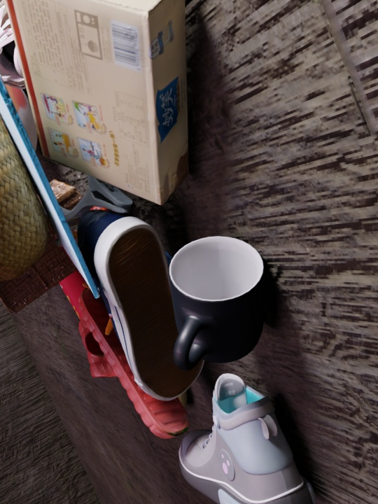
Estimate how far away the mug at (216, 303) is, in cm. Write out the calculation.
Opposite edges: (217, 235), (216, 363)
Real size parallel to the image plane ≈ 11.9 cm
Size in the image = √((217 − 216)² + (363 − 235)²) = 128 px
Focal length ≈ 640 px
Depth = focal length × real size / size in the image = 640 × 11.9 / 128 = 59.5 cm
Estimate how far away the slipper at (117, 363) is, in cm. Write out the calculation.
Opposite edges: (79, 299), (185, 431)
Real size parallel to the image plane ≈ 23.2 cm
Size in the image = √((185 − 79)² + (431 − 299)²) = 169 px
Depth = focal length × real size / size in the image = 640 × 23.2 / 169 = 87.9 cm
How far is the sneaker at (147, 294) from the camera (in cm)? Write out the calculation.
Opposite edges: (104, 210), (181, 395)
Real size parallel to the image plane ≈ 24.5 cm
Size in the image = √((181 − 104)² + (395 − 210)²) = 200 px
Depth = focal length × real size / size in the image = 640 × 24.5 / 200 = 78.4 cm
